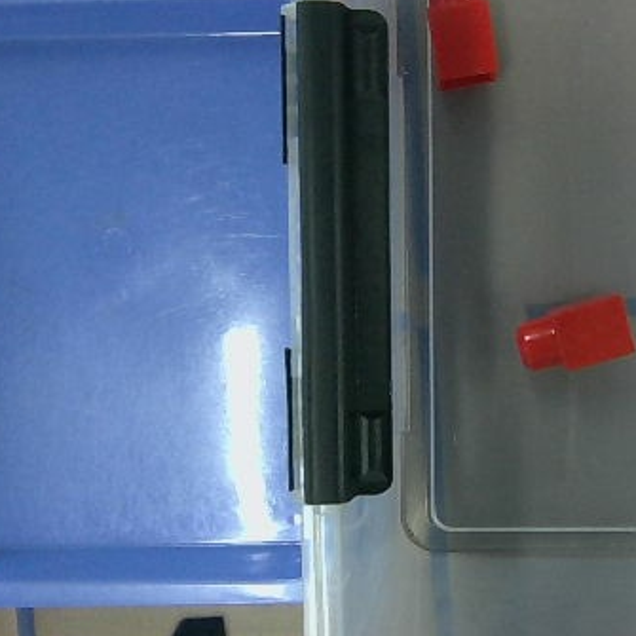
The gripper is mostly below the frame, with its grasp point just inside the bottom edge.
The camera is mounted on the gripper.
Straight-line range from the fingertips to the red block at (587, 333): 298mm.
